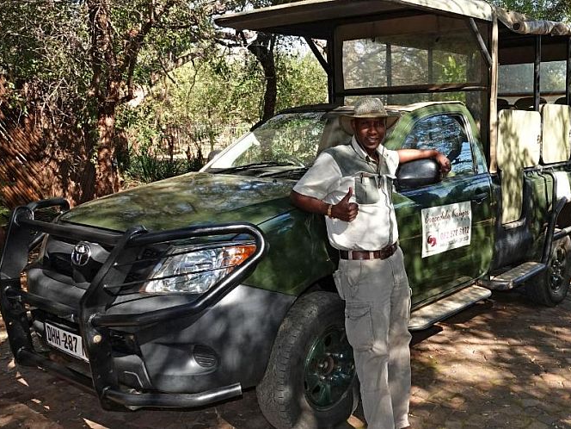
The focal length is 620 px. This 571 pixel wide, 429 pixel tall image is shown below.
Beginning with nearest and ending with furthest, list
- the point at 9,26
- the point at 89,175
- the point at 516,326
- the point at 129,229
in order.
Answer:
1. the point at 129,229
2. the point at 516,326
3. the point at 9,26
4. the point at 89,175

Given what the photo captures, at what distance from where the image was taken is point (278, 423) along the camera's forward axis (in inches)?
130

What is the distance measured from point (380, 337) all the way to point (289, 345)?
503 millimetres

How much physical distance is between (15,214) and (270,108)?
1022 cm

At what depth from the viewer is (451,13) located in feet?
15.2

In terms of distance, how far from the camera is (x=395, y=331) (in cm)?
356

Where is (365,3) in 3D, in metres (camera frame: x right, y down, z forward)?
(0.61, -1.60, 4.73)

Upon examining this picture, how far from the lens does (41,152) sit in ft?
29.3

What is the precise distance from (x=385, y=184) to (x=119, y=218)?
1.49m

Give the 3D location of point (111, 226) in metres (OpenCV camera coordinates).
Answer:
(-0.94, 0.06, 3.40)

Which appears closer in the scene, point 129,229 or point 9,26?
point 129,229

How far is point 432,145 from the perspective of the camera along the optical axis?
4.58 m

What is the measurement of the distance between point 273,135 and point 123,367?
2450 mm

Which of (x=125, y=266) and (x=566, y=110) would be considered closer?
(x=125, y=266)

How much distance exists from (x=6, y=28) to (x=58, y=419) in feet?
17.0

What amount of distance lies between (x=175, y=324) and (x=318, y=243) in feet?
3.19

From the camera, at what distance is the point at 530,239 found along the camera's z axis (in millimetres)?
5612

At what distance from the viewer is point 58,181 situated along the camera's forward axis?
912 cm

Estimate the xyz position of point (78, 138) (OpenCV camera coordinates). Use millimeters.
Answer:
(-2939, -1082, 8946)

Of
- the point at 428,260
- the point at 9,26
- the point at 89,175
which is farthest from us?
the point at 89,175

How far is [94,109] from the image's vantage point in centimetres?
815

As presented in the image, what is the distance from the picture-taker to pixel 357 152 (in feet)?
11.3

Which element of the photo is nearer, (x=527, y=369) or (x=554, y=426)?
(x=554, y=426)
